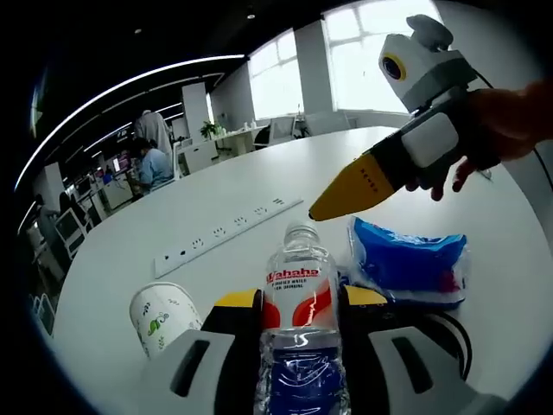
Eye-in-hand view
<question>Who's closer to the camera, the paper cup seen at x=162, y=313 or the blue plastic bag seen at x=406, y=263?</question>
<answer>Should be the paper cup.</answer>
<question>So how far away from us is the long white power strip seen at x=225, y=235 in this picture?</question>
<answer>278 mm.</answer>
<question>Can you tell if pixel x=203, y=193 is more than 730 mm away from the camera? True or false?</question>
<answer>false</answer>
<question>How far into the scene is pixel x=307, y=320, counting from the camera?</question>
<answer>79 mm, roughly.</answer>
